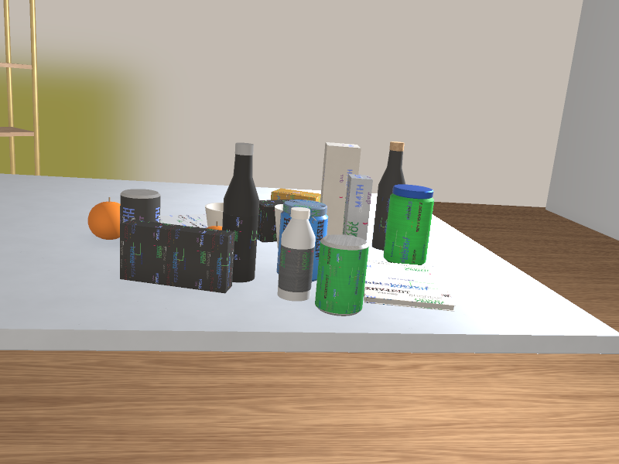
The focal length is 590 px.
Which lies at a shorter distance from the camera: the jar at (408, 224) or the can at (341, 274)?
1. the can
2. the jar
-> 1
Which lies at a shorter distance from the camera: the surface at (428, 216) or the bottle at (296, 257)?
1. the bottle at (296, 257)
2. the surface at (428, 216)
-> 1
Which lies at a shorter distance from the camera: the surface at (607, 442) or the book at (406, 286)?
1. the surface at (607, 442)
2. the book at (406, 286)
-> 2
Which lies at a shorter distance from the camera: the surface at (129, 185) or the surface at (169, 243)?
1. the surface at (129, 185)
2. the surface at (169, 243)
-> 2
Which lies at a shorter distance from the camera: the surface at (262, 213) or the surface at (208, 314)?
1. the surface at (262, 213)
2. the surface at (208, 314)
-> 2
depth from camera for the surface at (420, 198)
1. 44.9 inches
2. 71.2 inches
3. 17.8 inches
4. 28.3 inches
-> 1
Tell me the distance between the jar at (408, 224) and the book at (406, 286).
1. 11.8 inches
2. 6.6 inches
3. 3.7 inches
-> 2
